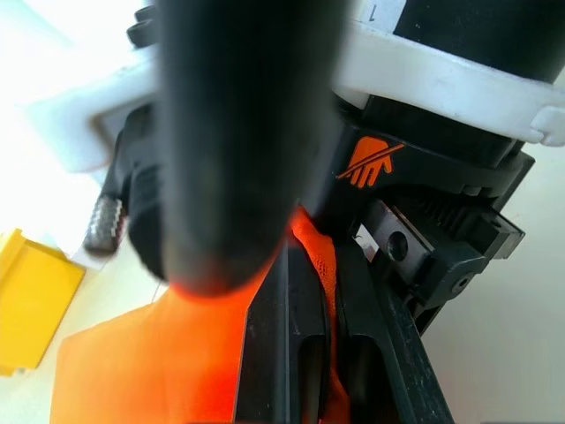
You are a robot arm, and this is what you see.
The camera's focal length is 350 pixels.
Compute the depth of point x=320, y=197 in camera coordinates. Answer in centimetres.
8.5 cm
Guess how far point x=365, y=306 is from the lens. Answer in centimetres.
6.7 cm
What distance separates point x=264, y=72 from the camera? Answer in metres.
0.062 m
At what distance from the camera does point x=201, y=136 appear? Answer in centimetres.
6.8 cm
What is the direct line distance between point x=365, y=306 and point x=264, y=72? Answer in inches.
1.9 in
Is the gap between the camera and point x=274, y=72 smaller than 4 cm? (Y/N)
N
